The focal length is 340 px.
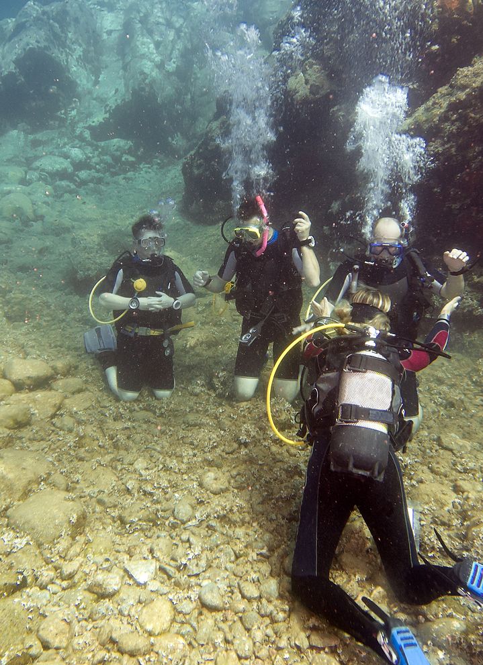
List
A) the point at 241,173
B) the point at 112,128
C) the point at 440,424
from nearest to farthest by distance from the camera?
the point at 440,424 < the point at 241,173 < the point at 112,128

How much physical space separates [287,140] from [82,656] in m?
9.36

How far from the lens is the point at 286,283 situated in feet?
14.4

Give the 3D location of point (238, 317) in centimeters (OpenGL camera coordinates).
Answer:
(-5, 30, -680)

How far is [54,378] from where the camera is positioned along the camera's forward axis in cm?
494

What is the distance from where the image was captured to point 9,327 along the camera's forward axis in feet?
20.7

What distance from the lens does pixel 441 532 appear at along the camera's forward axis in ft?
8.91

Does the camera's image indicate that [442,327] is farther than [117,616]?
Yes

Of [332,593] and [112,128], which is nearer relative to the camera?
[332,593]

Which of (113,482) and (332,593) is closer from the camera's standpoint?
(332,593)

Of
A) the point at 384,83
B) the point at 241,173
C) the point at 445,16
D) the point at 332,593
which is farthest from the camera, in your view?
the point at 241,173

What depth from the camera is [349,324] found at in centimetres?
245

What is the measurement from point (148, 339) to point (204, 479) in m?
2.37

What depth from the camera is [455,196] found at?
210 inches

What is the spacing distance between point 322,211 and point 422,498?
608 cm

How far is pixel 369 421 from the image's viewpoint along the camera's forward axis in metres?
2.12

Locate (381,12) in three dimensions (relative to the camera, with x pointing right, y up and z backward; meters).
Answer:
(3.03, 6.96, -7.34)

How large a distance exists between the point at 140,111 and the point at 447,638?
19900 mm

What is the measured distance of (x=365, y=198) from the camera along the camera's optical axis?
6621 mm

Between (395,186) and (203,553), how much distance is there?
6.43 m

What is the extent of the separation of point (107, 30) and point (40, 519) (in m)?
25.4

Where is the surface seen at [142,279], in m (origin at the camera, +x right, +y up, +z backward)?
(-1.32, 0.70, -4.47)

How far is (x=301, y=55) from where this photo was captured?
27.7 ft
